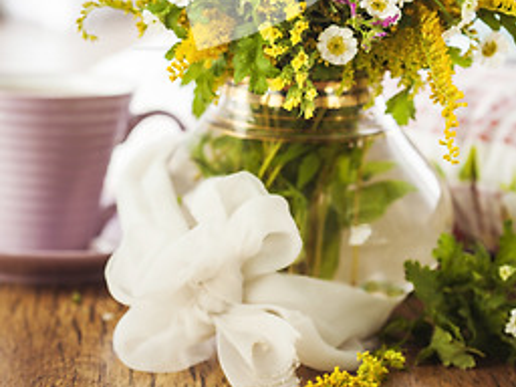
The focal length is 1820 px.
| the white fabric ribbon at pixel column 224, row 281_width | 5 inches |
| the clear glass vase at pixel column 333, row 180 width across | 5 inches |
| Distance (the yellow goldenrod sprig at pixel column 329, row 385, the clear glass vase at pixel column 333, row 180) | 4 inches |
